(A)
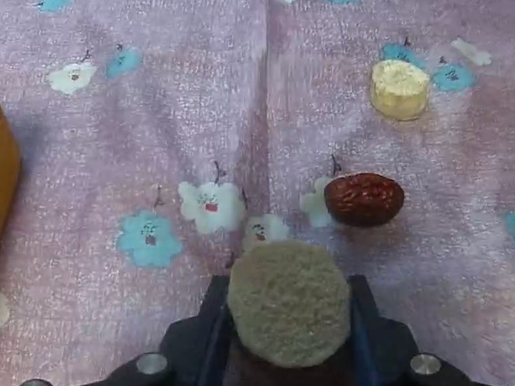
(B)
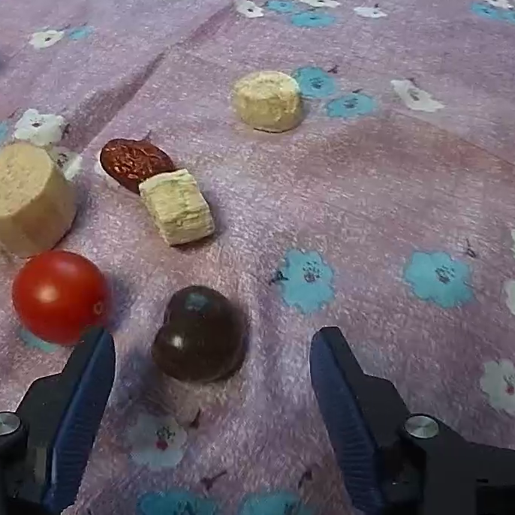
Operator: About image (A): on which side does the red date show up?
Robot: Right.
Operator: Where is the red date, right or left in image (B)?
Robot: Left.
